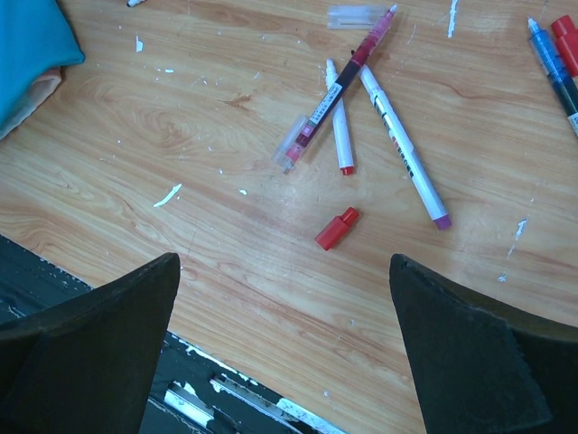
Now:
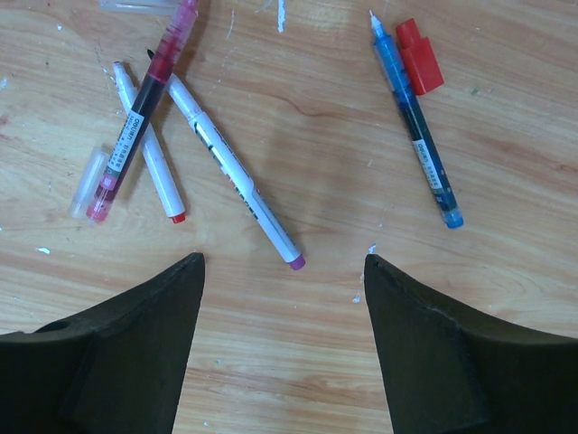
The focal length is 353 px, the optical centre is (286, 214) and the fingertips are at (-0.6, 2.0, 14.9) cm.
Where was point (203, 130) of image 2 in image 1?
[380, 102]
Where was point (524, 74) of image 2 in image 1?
out of view
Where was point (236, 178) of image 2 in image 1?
[400, 139]
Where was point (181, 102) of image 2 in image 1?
[367, 83]
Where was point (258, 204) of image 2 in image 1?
[415, 163]
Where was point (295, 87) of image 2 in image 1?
[457, 76]
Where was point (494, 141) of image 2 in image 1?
out of view
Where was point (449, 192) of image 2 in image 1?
out of view
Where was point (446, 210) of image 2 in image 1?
out of view
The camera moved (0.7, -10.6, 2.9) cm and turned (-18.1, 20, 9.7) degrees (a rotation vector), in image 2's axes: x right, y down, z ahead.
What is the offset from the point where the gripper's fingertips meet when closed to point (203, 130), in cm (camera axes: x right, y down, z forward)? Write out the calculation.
Match in image 1: (380, 102)
Lens distortion: small
Corrected for the turn = (380, 102) rotated by (18.1, -20, -9.7) degrees = (226, -42)
Parallax in y = -42 - 130 = -172 px
Pixels from centre = -42 - 214 = -256 px
Depth = (focal length · move down - pixels from centre · move ahead) / parallax = (353 · (-10.6) - (-256) · 2.9) / (-172) = (-3741.8 - (-742.4)) / (-172) = -2999.4 / (-172) = 17.4 cm
Right of the camera = (x - centre x) · depth / focal length = (203 - 286) · 17.4 / 353 = -4.1 cm
Down from the camera = (y - centre y) · depth / focal length = (130 - 214) · 17.4 / 353 = -4.1 cm
From the fingertips = (right, down, depth) - fingertips = (-4.1, -4.1, 17.4) - (-0.6, 2.0, 14.9) = (-3.5, -6.1, 2.5) cm
Between the fingers? no
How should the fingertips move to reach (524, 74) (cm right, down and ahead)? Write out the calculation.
Match in image 1: out of view, so can't triangulate
Estimated depth ≈ 17.9 cm
Right of the camera ≈ 12.2 cm
Down from the camera ≈ -7.2 cm
From the fingertips = (right, down, depth) - fingertips = (12.2, -7.2, 17.9) - (-0.6, 2.0, 14.9) = (12.8, -9.2, 3.0) cm
Between the fingers? no
